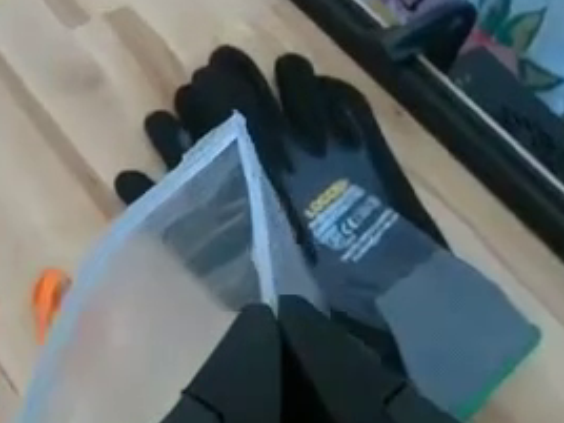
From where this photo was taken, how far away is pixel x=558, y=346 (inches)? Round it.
15 in
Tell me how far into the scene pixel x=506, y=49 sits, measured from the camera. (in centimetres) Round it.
125 cm
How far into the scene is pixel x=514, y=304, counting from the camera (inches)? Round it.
14 in
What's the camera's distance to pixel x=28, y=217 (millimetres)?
332 mm
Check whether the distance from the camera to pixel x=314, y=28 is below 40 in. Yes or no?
yes
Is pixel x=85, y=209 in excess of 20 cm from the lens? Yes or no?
yes
